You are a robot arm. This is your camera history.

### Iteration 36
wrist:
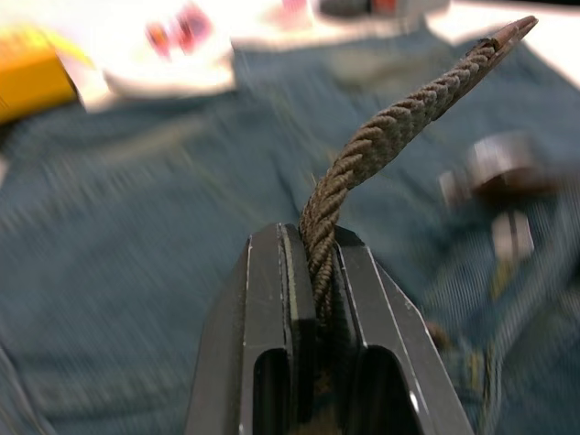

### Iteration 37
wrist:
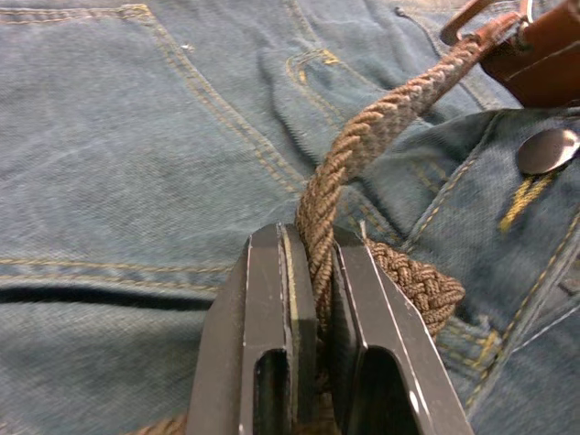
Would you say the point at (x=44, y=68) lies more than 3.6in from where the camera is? yes
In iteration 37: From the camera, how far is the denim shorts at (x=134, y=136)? About 6.1in from the camera.
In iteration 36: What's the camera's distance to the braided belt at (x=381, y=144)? The braided belt at (x=381, y=144) sits about 3.2in away.
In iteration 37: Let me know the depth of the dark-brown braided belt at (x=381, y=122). It's 3.4in away.
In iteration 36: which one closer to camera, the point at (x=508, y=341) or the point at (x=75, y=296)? Looks like the point at (x=508, y=341).
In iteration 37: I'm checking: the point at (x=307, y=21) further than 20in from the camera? no
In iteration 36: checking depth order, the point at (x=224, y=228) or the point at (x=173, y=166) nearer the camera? Looks like the point at (x=224, y=228).
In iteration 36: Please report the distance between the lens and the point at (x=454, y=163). Looks like 9.9in.
